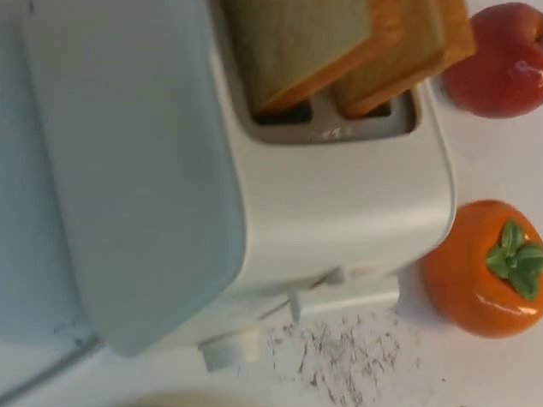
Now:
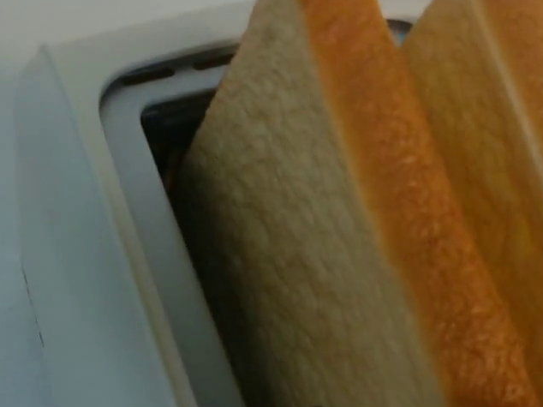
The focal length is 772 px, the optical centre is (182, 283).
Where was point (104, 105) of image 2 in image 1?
out of view
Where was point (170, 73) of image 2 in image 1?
out of view
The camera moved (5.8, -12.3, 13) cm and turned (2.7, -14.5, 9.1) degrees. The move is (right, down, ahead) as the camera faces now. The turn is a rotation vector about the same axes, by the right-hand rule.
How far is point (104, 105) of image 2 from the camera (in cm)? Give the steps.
In image 1: out of view, so can't triangulate
Estimated depth ≈ 17.4 cm
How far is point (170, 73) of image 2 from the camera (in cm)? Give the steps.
In image 1: out of view, so can't triangulate
Estimated depth ≈ 18.1 cm
